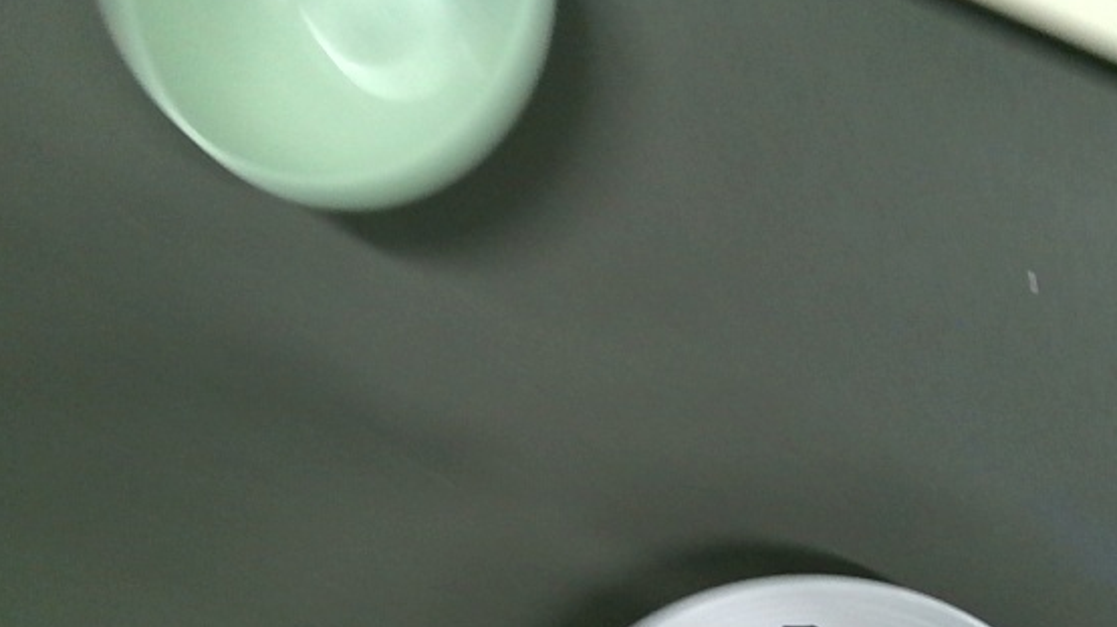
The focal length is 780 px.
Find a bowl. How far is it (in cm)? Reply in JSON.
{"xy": [329, 35], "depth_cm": 27.8}
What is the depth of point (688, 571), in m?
0.32
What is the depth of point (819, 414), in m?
0.30
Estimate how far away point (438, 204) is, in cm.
29.5
